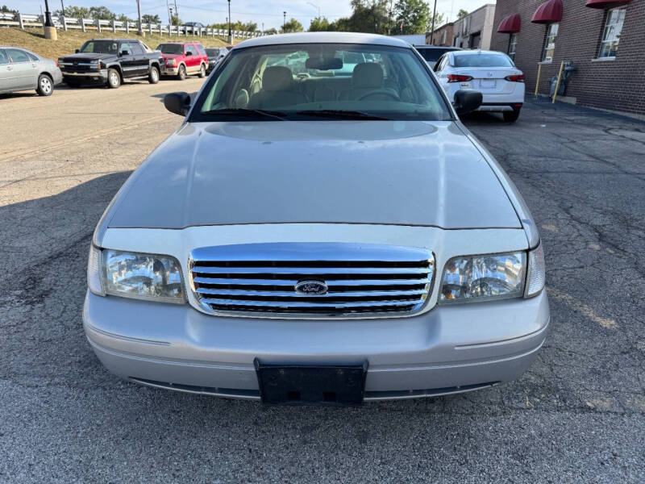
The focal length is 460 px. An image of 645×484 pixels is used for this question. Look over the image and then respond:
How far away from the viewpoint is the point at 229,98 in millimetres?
3188

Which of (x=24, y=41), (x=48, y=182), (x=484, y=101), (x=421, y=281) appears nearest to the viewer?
(x=421, y=281)

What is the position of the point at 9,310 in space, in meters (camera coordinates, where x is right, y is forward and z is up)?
(-1.97, 2.91, -0.43)

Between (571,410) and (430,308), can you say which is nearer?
(430,308)

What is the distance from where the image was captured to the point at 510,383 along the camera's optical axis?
7.57 ft

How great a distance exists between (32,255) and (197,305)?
2685 mm

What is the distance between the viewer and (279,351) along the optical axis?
1.62m

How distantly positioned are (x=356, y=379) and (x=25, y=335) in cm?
210

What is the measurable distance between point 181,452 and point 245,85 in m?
2.46

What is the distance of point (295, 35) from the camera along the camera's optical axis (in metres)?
3.72

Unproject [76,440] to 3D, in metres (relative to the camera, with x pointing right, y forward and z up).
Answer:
(-1.04, 1.95, -0.84)

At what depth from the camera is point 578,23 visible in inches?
579

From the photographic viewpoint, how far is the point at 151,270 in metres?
1.77

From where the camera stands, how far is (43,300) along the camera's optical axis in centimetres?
303

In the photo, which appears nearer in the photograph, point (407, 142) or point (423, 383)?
point (423, 383)

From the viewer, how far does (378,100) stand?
306 cm

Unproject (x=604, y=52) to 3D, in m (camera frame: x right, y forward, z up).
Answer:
(8.19, 13.45, 5.50)

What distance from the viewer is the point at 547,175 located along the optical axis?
6074 millimetres

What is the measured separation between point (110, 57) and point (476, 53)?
13.5m

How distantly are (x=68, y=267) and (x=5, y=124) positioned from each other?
26.2 ft

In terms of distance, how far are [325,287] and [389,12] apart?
8043cm

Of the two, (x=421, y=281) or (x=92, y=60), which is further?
(x=92, y=60)

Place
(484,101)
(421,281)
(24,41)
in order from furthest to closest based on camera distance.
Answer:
(24,41), (484,101), (421,281)
